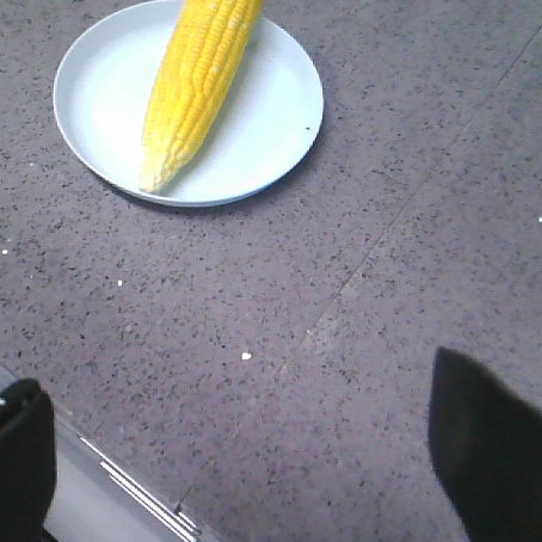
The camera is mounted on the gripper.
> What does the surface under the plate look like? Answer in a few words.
Speckled greyish-brown surface
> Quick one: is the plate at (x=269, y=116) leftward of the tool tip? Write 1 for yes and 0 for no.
0
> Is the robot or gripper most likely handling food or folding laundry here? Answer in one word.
Food
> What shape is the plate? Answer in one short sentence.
The plate is round.
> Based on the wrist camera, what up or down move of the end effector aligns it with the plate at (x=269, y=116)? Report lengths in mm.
17 millimetres up
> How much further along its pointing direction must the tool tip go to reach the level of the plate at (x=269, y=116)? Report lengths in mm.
333 millimetres
